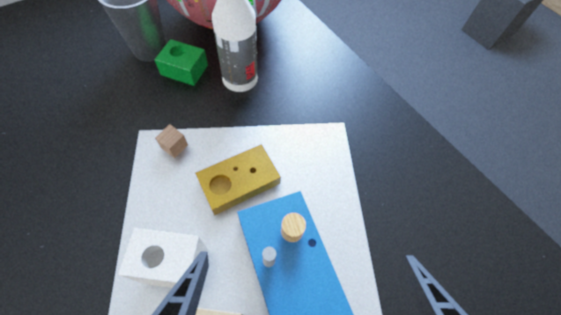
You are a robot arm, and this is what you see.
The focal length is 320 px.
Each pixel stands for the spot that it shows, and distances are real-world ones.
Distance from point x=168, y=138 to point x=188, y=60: 14 cm
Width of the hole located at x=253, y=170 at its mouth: 1 cm
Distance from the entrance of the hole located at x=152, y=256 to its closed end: 2 cm
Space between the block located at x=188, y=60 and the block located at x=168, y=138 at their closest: 10 cm
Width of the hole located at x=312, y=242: 1 cm
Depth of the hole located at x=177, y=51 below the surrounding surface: 1 cm
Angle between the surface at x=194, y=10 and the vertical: 15°
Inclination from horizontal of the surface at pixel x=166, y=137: 0°
